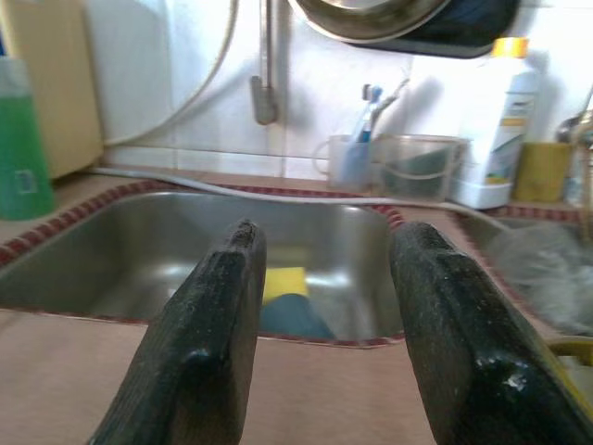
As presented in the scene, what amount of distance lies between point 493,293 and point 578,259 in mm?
603

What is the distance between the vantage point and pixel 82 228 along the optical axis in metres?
0.457

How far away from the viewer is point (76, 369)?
0.226 m

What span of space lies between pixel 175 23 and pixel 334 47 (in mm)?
246

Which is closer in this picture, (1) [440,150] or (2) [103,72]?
(1) [440,150]

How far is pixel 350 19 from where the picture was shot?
49.8cm

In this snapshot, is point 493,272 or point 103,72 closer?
point 493,272

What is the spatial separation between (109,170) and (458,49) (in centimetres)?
55.8

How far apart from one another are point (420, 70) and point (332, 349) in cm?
47.3

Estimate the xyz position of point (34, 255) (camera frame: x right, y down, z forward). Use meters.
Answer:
(-0.271, 0.041, 0.381)

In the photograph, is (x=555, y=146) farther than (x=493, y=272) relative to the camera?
Yes

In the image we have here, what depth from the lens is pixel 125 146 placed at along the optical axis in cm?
64.0

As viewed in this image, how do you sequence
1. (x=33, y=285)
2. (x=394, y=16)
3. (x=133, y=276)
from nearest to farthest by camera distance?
(x=33, y=285) → (x=394, y=16) → (x=133, y=276)

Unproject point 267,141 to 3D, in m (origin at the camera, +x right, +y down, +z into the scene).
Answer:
(-0.051, -0.125, 0.624)

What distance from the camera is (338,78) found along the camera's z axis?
1.903ft

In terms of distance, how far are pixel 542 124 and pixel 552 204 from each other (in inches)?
4.97

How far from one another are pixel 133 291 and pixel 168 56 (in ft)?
1.206

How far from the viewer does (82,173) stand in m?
0.585

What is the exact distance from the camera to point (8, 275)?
13.59 inches

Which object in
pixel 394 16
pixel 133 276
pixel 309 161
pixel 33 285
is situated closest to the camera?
pixel 33 285

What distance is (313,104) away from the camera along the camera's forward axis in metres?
0.597

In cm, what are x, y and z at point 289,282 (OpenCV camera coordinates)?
(-1.2, 10.1, 56.7)

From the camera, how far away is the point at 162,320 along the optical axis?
0.063 meters
